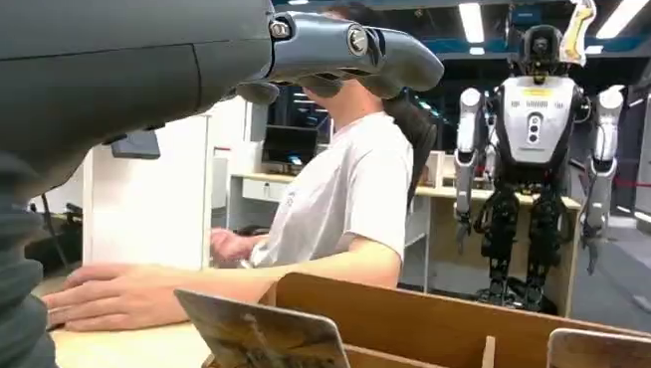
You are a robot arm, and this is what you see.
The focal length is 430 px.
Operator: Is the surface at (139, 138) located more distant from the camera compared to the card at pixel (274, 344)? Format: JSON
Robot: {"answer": true}
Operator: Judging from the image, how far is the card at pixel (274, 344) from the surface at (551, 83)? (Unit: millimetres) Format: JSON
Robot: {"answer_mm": 1840}
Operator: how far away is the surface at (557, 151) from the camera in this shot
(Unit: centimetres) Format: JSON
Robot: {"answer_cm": 169.4}
